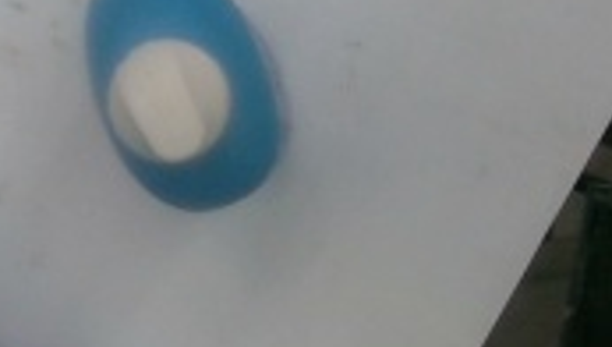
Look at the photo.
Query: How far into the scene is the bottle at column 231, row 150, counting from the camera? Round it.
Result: 21 centimeters
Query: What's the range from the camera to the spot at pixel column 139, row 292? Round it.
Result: 40 centimeters
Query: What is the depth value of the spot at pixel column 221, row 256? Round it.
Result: 40 centimeters
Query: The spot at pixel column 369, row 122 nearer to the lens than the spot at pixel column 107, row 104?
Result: No
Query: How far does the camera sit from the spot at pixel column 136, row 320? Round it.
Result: 40 centimeters
